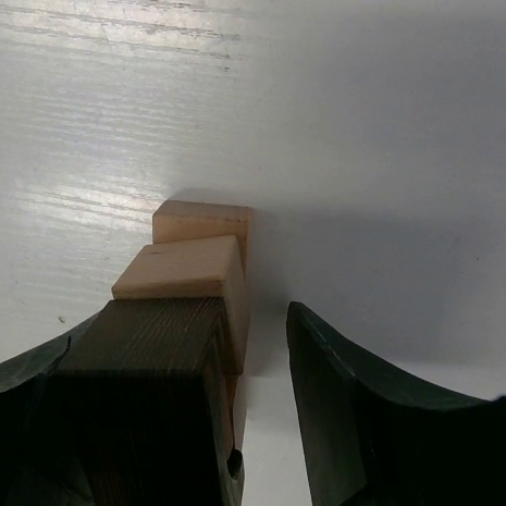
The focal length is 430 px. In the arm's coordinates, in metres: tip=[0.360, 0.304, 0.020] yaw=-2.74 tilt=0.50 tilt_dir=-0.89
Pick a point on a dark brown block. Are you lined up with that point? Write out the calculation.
Dark brown block: at (156, 359)
Going straight down, the gripper lands at: (209, 312)
Gap right in the image ~ 0.003 m
Gap up in the image ~ 0.028 m (as if seen from straight overhead; perspective puts the point's pixel below the landing spot)
Image right, in the arm's axes = (cos(yaw), sin(yaw)) = (cos(-2.74), sin(-2.74)) = (-0.920, -0.391)
Image up, in the arm's axes = (-sin(yaw), cos(yaw)) = (0.391, -0.920)
Move = gap right * image right + gap up * image up = 0.003 * (-0.920, -0.391) + 0.028 * (0.391, -0.920) = (0.008, -0.027) m
Target = tip + move = (0.360, 0.304) + (0.008, -0.027) = (0.368, 0.277) m
Length of the move = sqrt(0.008**2 + (-0.027)**2) = 0.028 m
Lined up (within 0.02 m)? 0.028 >= 0.02, so no
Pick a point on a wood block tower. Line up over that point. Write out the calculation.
Wood block tower: at (183, 272)
Going straight down, the gripper lands at: (209, 312)
Gap right in the image ~ 0.001 m
Gap up in the image ~ 0.030 m
Image right, in the arm's axes = (cos(yaw), sin(yaw)) = (cos(-2.74), sin(-2.74)) = (-0.920, -0.391)
Image up, in the arm's axes = (-sin(yaw), cos(yaw)) = (0.391, -0.920)
Move = gap right * image right + gap up * image up = 0.001 * (-0.920, -0.391) + 0.030 * (0.391, -0.920) = (0.011, -0.028) m
Target = tip + move = (0.360, 0.304) + (0.011, -0.028) = (0.371, 0.276) m
Length of the move = sqrt(0.011**2 + (-0.028)**2) = 0.030 m
Lined up to begin with (within 0.02 m)? 0.030 >= 0.02, so no
